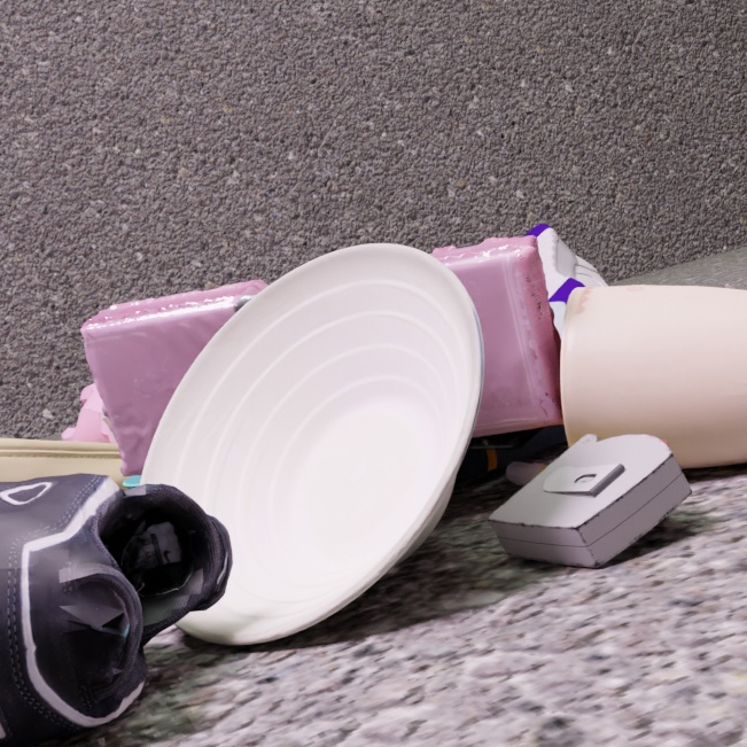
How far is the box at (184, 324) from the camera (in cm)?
54.5
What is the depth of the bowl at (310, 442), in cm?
43.5
